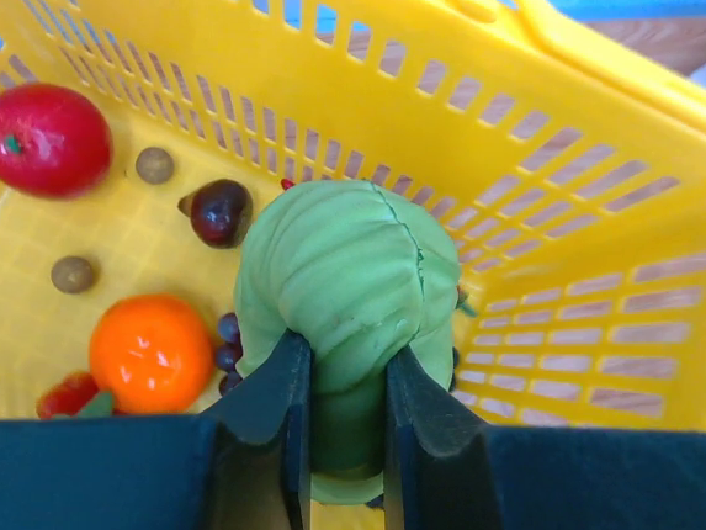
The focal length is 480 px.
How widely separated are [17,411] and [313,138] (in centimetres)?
29.2

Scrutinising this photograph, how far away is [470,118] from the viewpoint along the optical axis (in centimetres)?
21.6

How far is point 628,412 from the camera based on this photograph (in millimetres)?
192

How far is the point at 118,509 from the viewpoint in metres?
0.03

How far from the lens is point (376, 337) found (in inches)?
4.44

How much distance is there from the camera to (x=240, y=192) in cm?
35.5

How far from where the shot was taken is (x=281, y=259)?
0.410 ft

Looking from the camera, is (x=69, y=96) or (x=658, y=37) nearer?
(x=69, y=96)

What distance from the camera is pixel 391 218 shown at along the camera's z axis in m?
0.13

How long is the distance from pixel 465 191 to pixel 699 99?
125 mm

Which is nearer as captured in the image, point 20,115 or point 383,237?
point 383,237

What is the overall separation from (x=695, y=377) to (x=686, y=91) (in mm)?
101

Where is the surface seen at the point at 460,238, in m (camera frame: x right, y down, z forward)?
(0.075, -0.018, 0.337)

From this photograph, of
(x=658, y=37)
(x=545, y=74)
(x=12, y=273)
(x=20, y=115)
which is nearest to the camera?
(x=545, y=74)

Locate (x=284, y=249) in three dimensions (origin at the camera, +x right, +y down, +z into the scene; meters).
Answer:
(-0.018, -0.004, 0.126)

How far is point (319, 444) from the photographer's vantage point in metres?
0.12

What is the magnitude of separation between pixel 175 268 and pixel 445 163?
22.7 cm

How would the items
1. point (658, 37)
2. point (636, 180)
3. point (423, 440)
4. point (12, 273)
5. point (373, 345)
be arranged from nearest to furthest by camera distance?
point (423, 440), point (373, 345), point (636, 180), point (12, 273), point (658, 37)

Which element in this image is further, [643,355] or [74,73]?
[74,73]

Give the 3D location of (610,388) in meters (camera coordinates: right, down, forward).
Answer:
(0.116, 0.056, 0.212)

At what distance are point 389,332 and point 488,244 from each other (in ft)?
0.76

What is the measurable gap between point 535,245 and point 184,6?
23.3 cm

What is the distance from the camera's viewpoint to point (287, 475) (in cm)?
6.8
